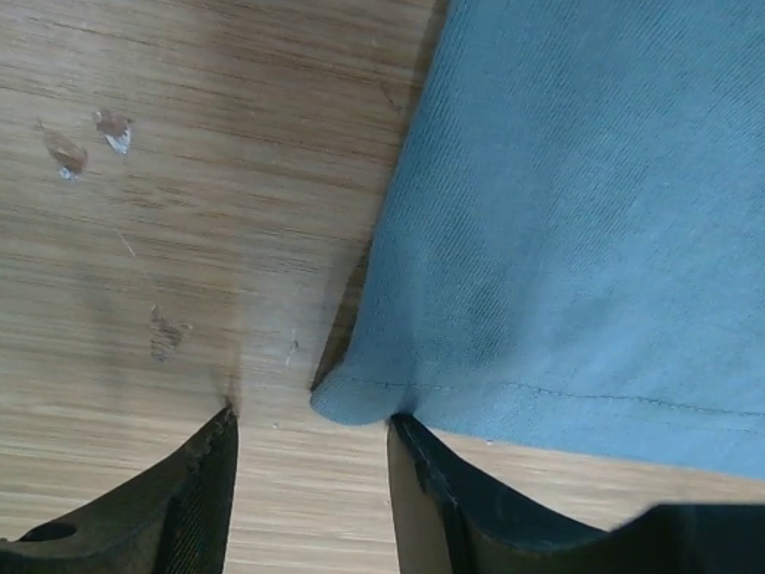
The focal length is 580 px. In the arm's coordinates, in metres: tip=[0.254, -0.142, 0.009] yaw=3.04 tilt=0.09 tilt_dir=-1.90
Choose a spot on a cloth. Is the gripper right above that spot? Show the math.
Cloth: pixel (581, 289)
Spot straight below the gripper: (316, 419)
Error right in the picture: about 0.055 m
Error up in the picture: about 0.045 m
Picture right, in the arm's axes = (cos(yaw), sin(yaw)) = (cos(3.04), sin(3.04)) = (-0.995, 0.101)
Picture up, in the arm's axes = (-sin(yaw), cos(yaw)) = (-0.101, -0.995)
Move = error right * picture right + error up * picture up = 0.055 * (-0.995, 0.101) + 0.045 * (-0.101, -0.995) = (-0.059, -0.039) m
New position = tip + move = (0.254, -0.142) + (-0.059, -0.039) = (0.195, -0.181) m
Distance to move = sqrt((-0.059)^2 + (-0.039)^2) = 0.071 m
Lined up (within 0.02 m)? 0.071 >= 0.02, so no
